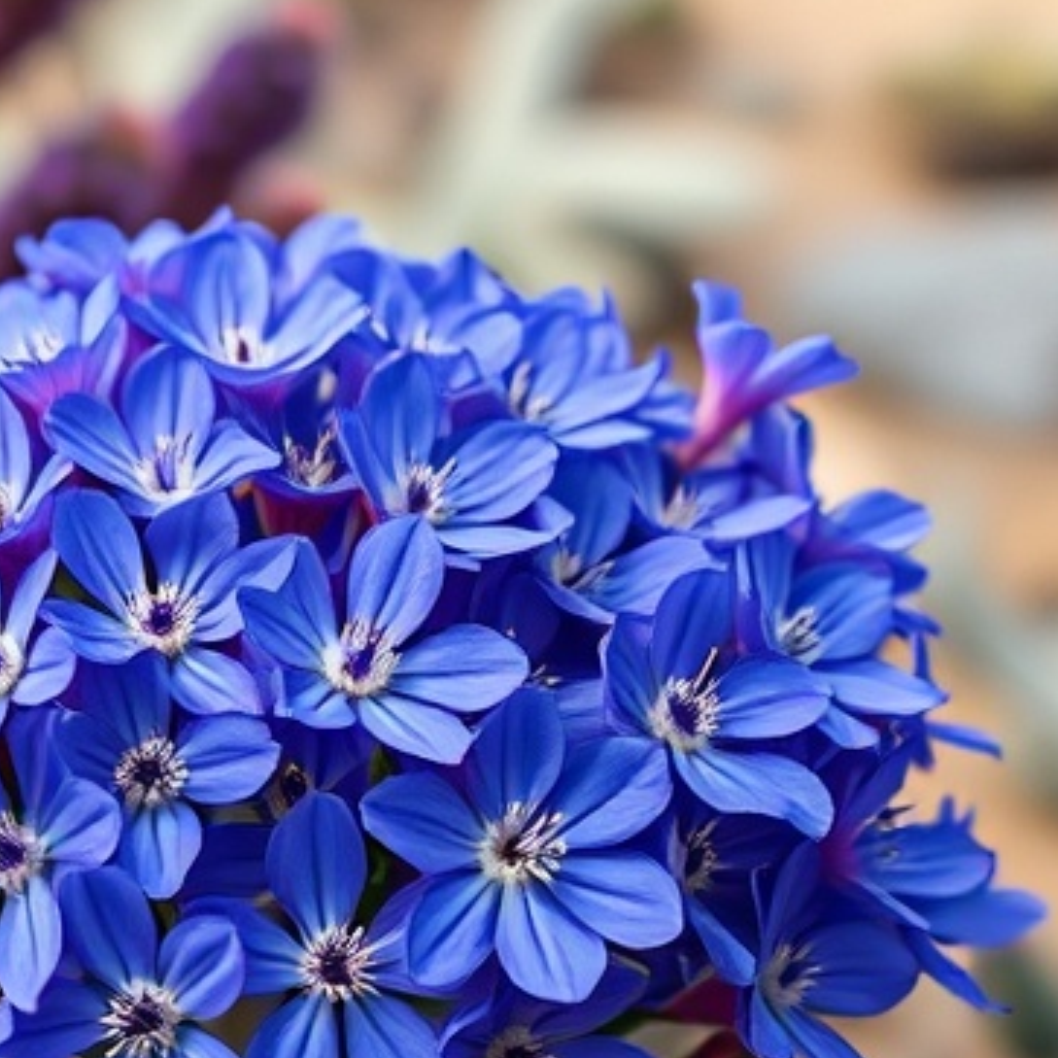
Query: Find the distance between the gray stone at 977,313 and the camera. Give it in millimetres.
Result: 1184
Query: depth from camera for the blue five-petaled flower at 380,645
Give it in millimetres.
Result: 349
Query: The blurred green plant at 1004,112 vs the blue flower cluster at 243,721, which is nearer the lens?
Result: blue flower cluster
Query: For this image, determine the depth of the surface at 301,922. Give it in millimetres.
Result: 349
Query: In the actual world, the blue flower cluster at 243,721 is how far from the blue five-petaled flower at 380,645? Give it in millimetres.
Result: 15
